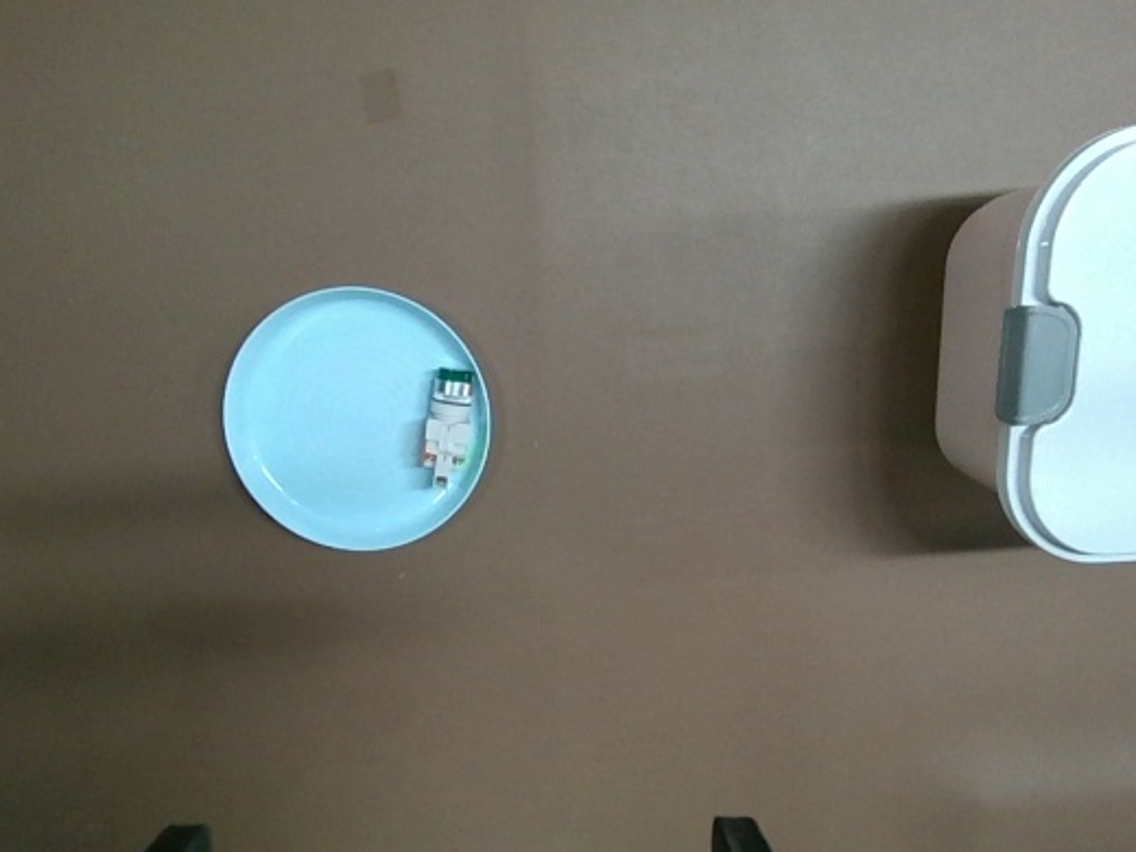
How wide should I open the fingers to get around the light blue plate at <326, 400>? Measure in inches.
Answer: To fit around the light blue plate at <326, 400>, the fingers should spread 7.3 in.
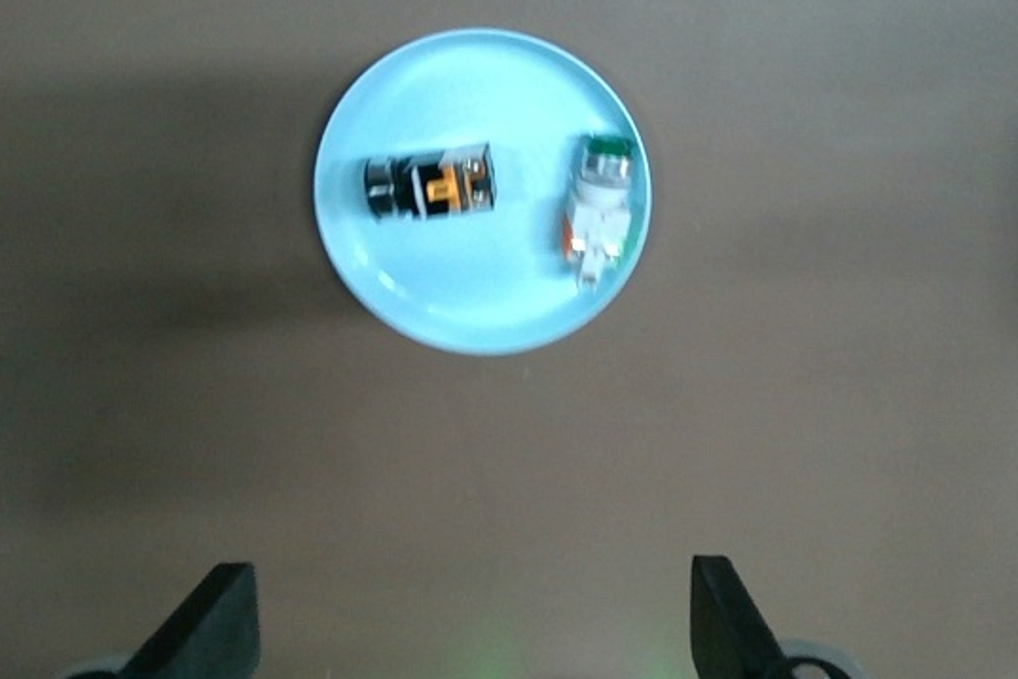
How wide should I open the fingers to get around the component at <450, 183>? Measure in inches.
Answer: To fit around the component at <450, 183>, the fingers should spread 1.2 in.
